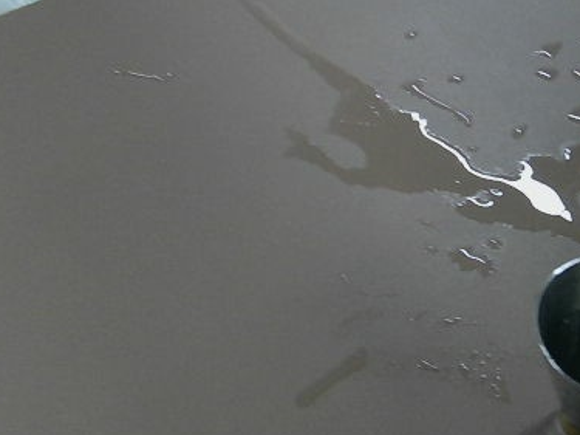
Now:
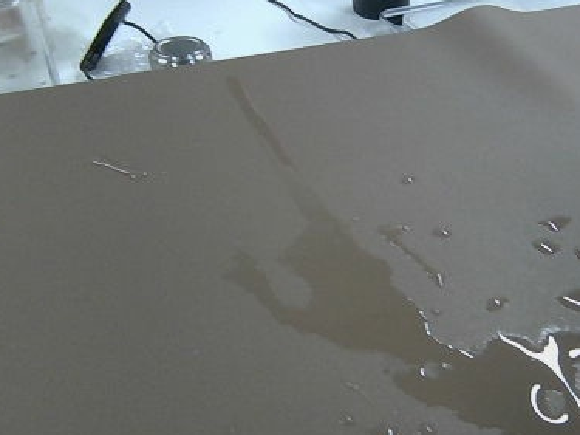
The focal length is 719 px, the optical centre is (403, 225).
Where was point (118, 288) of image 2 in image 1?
[199, 183]
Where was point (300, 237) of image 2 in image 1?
[336, 106]
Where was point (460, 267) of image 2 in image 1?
[479, 105]
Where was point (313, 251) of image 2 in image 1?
[351, 117]
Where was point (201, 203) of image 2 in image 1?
[236, 92]
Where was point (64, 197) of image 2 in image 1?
[109, 111]
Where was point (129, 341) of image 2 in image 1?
[230, 224]
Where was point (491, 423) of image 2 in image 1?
[540, 227]
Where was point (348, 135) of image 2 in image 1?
[341, 0]
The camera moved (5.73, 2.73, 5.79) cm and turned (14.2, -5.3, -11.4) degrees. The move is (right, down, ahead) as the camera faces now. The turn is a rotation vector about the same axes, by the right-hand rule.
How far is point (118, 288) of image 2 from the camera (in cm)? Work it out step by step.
Same point in image 1: (199, 183)
Lens distortion: small
With the camera's turn undone = (199, 183) rotated by (-14.2, 5.3, 11.4) degrees = (262, 328)
Parallax in x = 262 - 118 = 144 px
Pixels from centre = 262 - 403 = -141 px
Depth = (focal length × move right - pixels from centre × move ahead) / parallax = (719 × 5.73 - (-141) × 5.79) / 144 = (4119.87 - (-816.39)) / 144 = 4936.26 / 144 = 34.3 cm
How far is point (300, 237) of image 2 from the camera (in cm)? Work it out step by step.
Same point in image 1: (336, 106)
Lens distortion: small
With the camera's turn undone = (336, 106) rotated by (-14.2, 5.3, 11.4) degrees = (410, 280)
Parallax in x = 410 - 300 = 110 px
Pixels from centre = 410 - 403 = 7 px
Depth = (focal length × move right - pixels from centre × move ahead) / parallax = (719 × 5.73 - 7 × 5.79) / 110 = (4119.87 - 40.53) / 110 = 4079.34 / 110 = 37.1 cm
